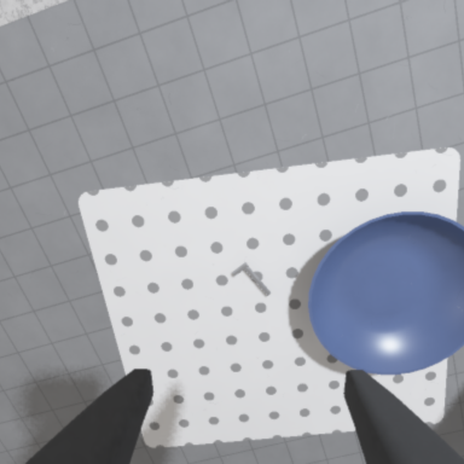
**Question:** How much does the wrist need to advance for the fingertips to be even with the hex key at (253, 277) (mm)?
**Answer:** Approximately 224 millimeters.

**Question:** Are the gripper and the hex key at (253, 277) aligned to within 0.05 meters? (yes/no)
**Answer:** No.

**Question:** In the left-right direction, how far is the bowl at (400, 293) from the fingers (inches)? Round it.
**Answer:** Right by 6 inches.

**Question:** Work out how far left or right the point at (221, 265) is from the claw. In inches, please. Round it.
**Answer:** Left by 1 inch.

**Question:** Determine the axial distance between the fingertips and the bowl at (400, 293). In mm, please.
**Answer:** Approximately 225 millimeters.

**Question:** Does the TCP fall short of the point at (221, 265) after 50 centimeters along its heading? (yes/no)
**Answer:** No.

